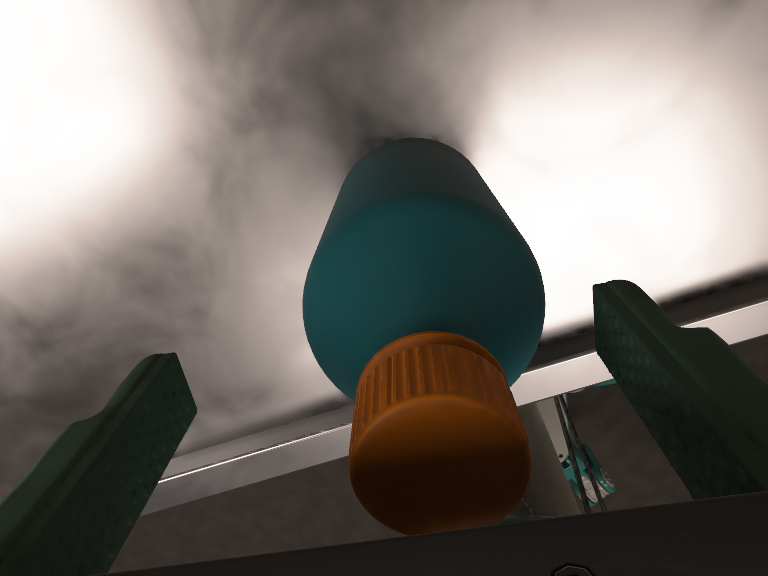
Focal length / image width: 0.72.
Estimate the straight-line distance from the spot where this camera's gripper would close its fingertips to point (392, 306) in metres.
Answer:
0.029

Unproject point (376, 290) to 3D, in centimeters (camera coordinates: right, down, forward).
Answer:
(-0.2, 0.1, 13.0)

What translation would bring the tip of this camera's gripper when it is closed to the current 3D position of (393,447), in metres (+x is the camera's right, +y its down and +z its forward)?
(0.002, 0.010, -0.057)

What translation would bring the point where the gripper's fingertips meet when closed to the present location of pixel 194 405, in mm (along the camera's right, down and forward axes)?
(-53, 16, 7)

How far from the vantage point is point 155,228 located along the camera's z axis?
0.260 metres

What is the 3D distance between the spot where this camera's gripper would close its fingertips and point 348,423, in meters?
0.139

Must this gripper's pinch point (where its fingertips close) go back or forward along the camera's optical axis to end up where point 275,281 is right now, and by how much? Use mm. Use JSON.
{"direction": "forward", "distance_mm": 118}

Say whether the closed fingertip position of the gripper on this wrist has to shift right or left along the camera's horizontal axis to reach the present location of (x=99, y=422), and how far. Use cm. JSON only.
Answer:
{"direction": "left", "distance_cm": 6.2}

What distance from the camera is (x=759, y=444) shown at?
8.2 cm

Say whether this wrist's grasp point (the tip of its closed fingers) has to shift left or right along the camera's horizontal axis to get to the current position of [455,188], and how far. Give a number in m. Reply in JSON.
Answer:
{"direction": "right", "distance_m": 0.020}

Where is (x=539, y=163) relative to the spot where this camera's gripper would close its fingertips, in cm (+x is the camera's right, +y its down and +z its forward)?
(6.8, -7.1, 9.4)

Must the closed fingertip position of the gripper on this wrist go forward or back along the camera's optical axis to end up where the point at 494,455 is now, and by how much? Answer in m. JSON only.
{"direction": "back", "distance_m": 0.057}

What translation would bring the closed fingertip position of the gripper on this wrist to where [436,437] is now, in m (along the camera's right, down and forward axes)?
(0.009, 0.008, -0.058)

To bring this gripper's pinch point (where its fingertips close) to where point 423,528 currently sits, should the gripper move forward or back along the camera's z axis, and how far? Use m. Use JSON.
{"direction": "back", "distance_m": 0.050}

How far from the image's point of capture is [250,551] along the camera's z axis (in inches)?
59.30

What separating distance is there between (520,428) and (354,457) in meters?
0.029

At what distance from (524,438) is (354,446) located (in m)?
0.029

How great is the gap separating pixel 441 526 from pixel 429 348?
0.032 m

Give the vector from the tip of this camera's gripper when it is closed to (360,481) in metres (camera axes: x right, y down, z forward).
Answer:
(-0.004, 0.017, -0.054)

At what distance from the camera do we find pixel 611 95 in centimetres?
23.4
